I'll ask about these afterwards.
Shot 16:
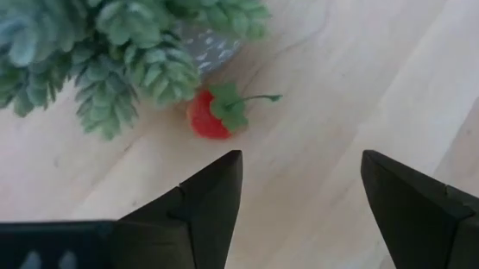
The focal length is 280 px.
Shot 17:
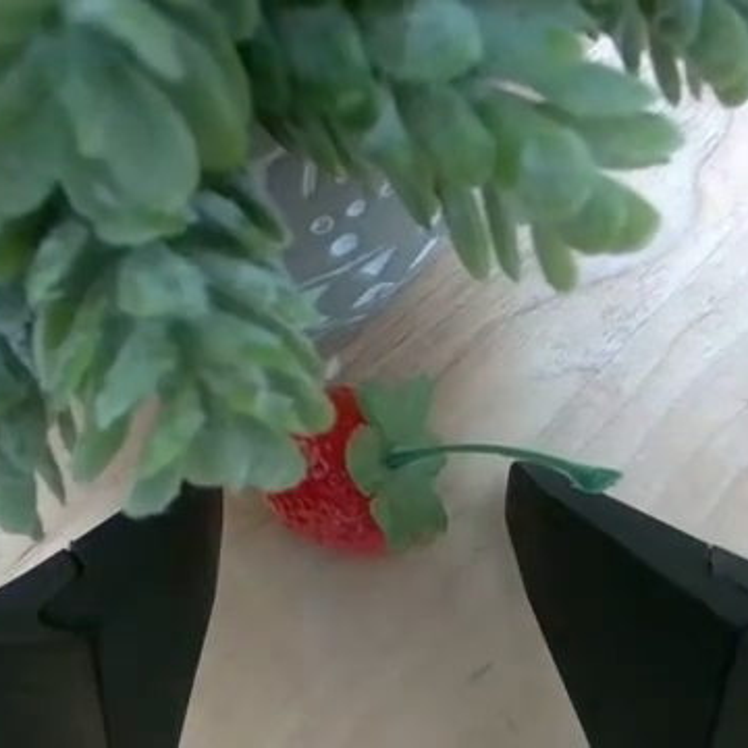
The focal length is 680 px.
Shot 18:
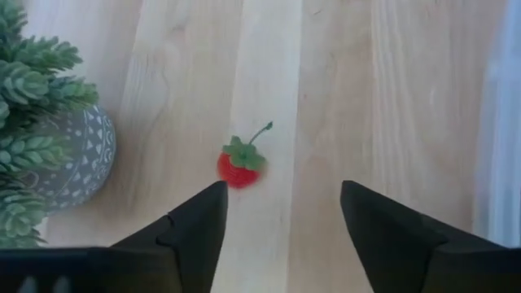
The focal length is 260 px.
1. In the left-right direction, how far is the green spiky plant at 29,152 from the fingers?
The side offset from the fingertips to the green spiky plant at 29,152 works out to 4.4 inches left.
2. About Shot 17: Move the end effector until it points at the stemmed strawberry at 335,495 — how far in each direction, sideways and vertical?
Depth aside, aligning with the stemmed strawberry at 335,495 needs a move of 0.2 inches left and 0.0 inches up.
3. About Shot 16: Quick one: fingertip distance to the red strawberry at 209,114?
Straight-line range from the fingertips to the red strawberry at 209,114: 2.4 inches.
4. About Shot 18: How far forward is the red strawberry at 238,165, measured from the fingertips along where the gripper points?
Moving straight along its axis, the tool tip reaches the level of the red strawberry at 238,165 after 2.4 inches.
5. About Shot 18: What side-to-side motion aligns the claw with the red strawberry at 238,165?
The side offset from the fingertips to the red strawberry at 238,165 works out to 1.0 inches left.
